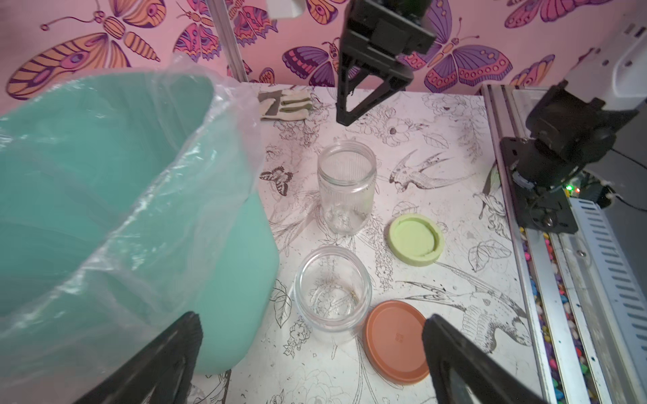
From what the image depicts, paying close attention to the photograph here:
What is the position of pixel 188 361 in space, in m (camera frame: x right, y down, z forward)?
(-0.046, 0.056, 0.084)

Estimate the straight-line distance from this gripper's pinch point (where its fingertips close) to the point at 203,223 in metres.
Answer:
0.09

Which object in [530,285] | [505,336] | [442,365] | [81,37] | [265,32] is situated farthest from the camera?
[265,32]

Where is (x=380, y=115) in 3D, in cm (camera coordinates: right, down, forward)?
(16.8, -19.1, 56.2)

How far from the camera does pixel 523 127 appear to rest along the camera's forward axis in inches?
18.96

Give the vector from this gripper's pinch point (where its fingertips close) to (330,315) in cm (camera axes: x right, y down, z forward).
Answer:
(2.4, 10.0, 21.5)

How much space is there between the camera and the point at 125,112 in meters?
0.24

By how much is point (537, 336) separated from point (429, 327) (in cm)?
30.4

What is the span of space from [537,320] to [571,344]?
33 millimetres

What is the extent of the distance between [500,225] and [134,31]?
0.79 m

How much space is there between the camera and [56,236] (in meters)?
0.23

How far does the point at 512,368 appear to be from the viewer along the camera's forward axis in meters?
0.26

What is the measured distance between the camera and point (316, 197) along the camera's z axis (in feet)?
1.43

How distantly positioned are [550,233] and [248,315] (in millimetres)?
449

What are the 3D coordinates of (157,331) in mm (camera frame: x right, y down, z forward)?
(-82, 66, 120)

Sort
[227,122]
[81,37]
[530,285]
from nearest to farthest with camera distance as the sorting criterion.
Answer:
[227,122] < [530,285] < [81,37]

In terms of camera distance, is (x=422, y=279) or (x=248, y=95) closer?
(x=248, y=95)

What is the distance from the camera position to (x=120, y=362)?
0.359ft

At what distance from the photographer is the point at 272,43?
0.68 metres

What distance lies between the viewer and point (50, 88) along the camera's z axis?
21.3cm

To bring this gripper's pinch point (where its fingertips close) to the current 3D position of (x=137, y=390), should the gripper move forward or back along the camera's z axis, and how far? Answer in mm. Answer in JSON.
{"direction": "back", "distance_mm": 35}

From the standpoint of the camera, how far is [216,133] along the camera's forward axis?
14.3cm

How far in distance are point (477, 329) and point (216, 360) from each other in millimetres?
310

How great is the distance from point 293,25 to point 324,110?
0.24 meters

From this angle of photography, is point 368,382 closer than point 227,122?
No

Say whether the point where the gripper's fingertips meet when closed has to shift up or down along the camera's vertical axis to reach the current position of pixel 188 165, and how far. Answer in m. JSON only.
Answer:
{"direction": "up", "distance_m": 0.067}

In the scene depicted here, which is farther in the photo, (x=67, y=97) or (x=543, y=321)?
(x=543, y=321)
